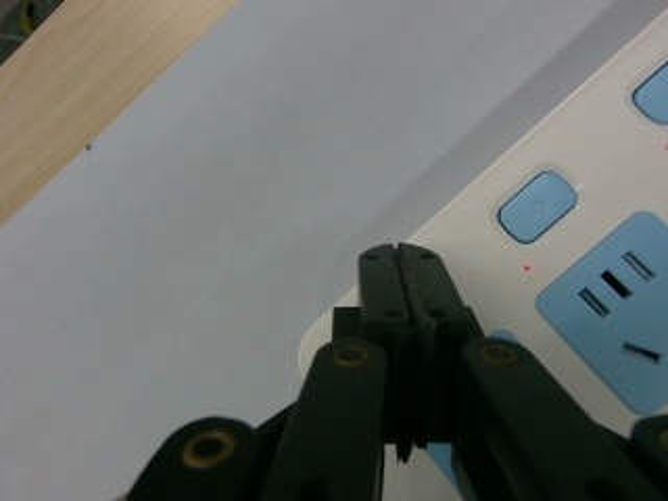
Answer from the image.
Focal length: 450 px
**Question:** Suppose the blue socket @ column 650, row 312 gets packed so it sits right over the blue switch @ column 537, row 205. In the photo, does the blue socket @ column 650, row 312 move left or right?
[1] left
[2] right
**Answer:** 1

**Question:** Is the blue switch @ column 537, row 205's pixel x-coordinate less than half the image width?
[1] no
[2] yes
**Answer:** 1

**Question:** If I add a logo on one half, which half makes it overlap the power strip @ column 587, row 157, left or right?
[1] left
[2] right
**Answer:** 2

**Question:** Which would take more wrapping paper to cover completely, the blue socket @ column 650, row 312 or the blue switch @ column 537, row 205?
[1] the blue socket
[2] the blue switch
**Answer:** 1

